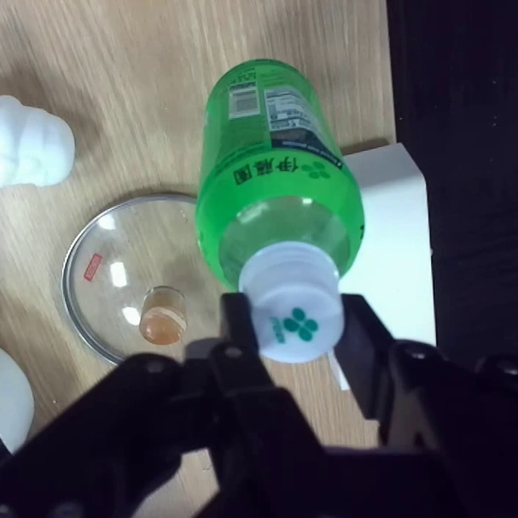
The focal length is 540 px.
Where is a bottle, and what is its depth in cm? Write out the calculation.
Location: (279, 202)
Edge pixels: (197, 203), (363, 219)
Size in pixels = √((363 - 197)² + (219 - 203)²) = 167 px
Actual size ≈ 5.9 cm
Depth = focal length × actual size / size in pixels = 540 × 5.9 / 167 = 19.1 cm
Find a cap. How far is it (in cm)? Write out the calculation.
Location: (289, 276)
Edge pixels: (276, 243), (314, 358)
Size in pixels = √((314 - 276)² + (358 - 243)²) = 121 px
Actual size ≈ 3.7 cm
Depth = focal length × actual size / size in pixels = 540 × 3.7 / 121 = 16.5 cm
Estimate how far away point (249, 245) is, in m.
0.18
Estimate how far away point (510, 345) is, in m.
1.45
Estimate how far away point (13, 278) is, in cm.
45.0
